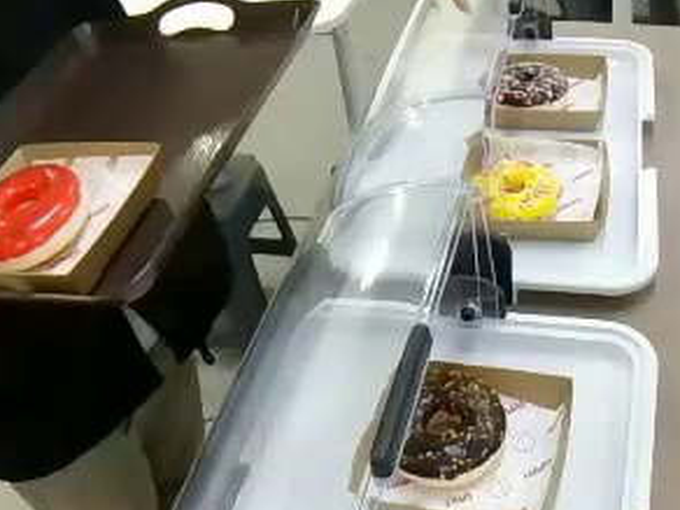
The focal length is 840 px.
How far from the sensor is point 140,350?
0.864m

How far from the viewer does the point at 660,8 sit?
2.416m

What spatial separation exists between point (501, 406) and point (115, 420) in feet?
1.468

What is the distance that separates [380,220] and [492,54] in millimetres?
232

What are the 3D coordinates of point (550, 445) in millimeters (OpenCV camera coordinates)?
(153, 138, 592)

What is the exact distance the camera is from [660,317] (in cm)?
68.1

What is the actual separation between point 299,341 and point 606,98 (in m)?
0.503

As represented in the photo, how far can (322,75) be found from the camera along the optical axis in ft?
9.269

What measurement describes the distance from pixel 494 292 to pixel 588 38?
494 millimetres

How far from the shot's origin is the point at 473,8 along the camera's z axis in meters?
0.793

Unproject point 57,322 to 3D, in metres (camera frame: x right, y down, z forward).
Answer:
(-0.264, 0.059, 0.757)

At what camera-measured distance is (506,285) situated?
69.3 cm

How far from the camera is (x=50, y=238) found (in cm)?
49.9

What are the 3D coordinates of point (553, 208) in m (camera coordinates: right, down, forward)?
(0.199, -0.045, 0.778)

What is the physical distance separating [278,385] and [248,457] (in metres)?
0.062

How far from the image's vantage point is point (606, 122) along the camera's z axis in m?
0.889

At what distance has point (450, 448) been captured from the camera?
583 mm
